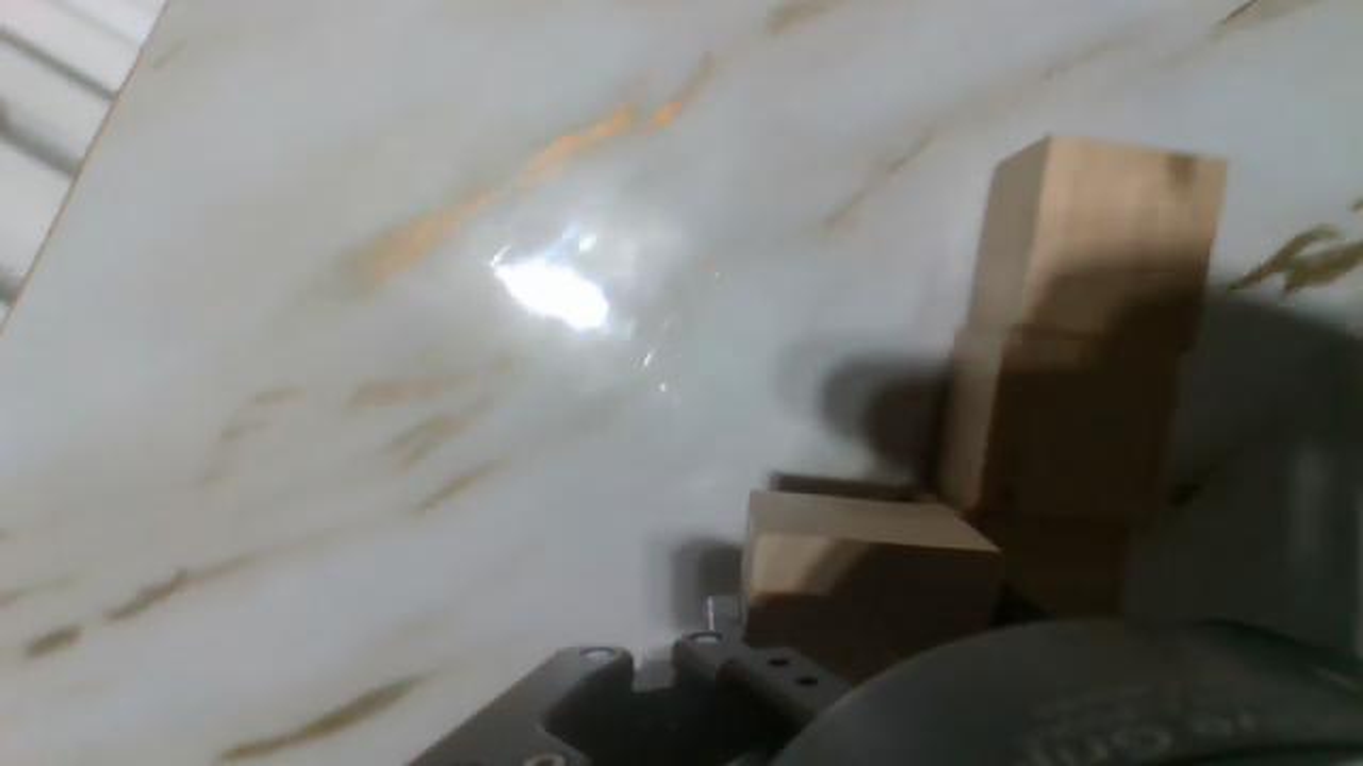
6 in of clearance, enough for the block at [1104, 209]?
yes

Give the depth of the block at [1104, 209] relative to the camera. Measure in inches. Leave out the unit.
10.1

